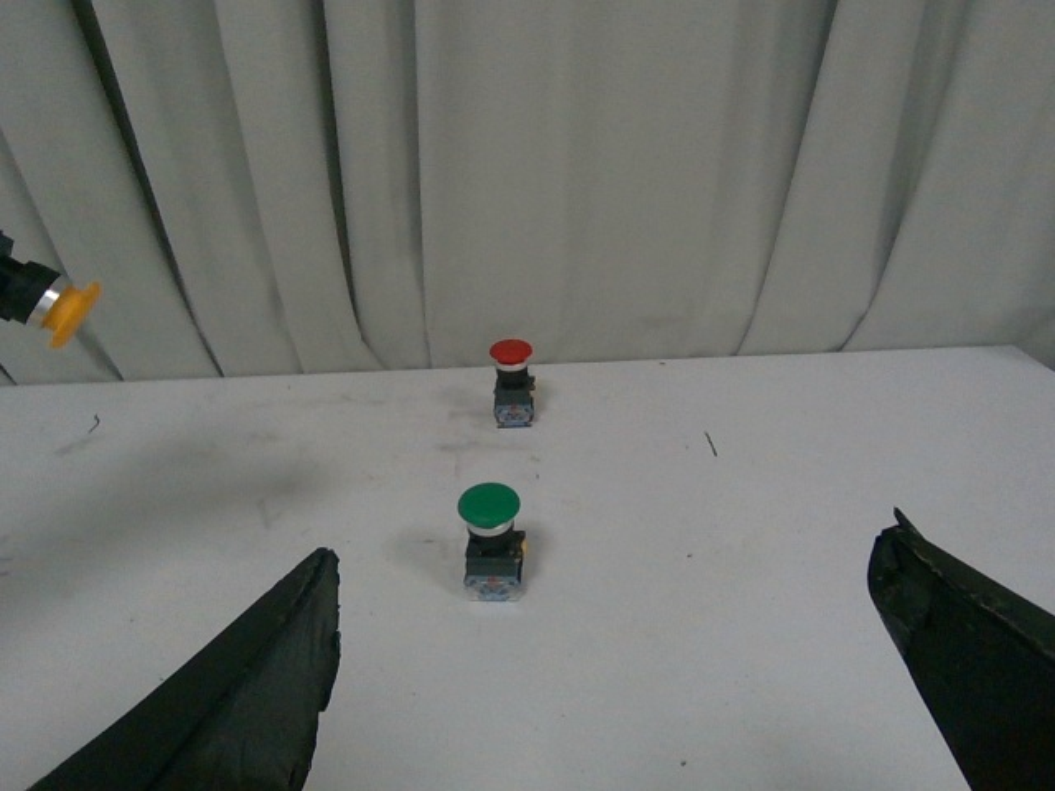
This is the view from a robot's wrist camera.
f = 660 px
true width of the round cap near (488, 506) (cm) = 3.7
depth to the red-capped button (cm) = 58.1
camera range to the round cap near (488, 506) (cm) = 40.1
3D distance between the round cap near (488, 506) and the red-capped button near (506, 353) (cm) = 21.0
